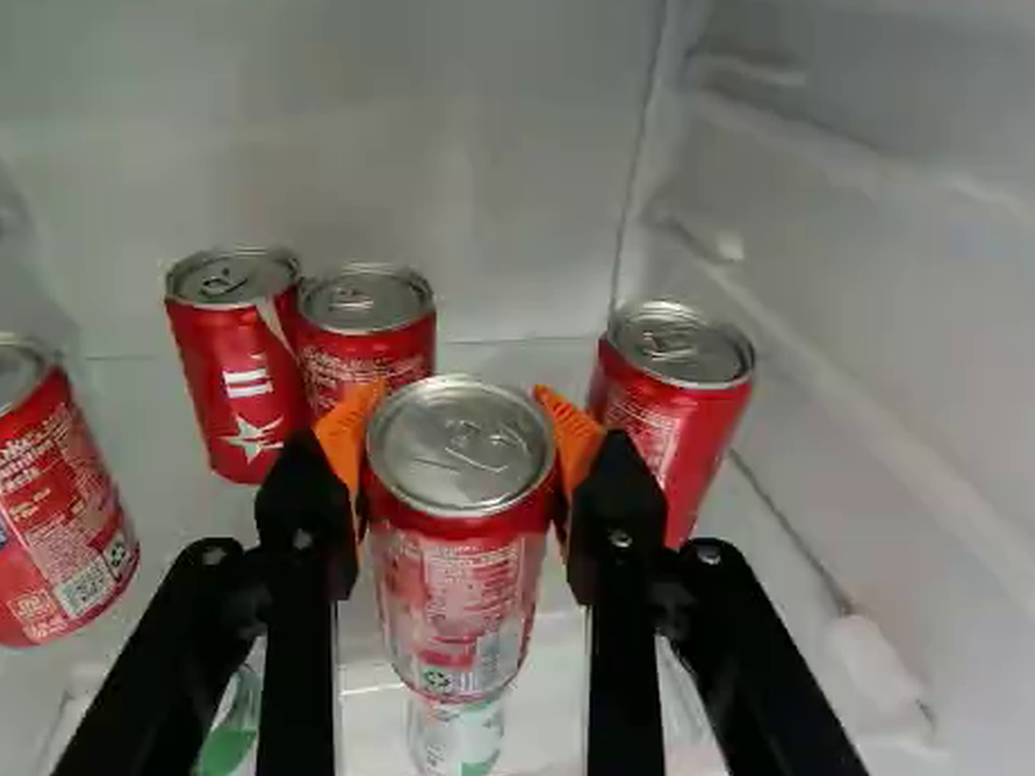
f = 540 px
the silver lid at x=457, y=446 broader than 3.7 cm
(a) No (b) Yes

b

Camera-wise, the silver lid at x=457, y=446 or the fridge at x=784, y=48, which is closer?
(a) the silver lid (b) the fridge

a

